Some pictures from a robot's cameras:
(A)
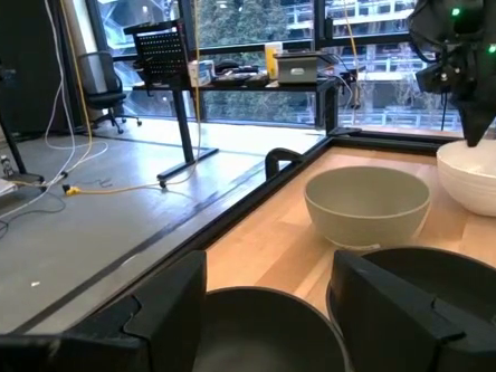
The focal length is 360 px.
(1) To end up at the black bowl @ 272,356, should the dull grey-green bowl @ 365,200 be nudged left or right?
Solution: left
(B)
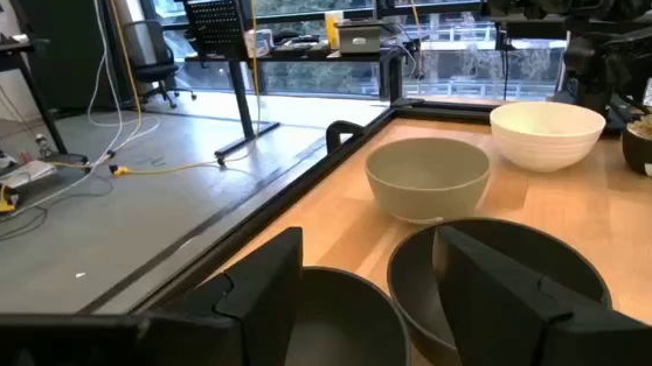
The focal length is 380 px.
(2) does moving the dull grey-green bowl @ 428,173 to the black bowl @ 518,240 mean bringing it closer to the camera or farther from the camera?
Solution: closer
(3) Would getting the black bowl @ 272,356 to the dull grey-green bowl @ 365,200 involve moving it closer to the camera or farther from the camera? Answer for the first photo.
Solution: farther
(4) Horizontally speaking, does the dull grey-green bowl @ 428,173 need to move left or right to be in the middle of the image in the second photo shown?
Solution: left
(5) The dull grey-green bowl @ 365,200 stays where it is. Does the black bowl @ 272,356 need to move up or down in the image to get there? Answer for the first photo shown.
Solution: up
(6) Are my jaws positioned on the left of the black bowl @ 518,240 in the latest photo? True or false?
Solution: true
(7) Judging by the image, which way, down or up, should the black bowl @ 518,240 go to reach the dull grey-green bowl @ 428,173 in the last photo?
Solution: up
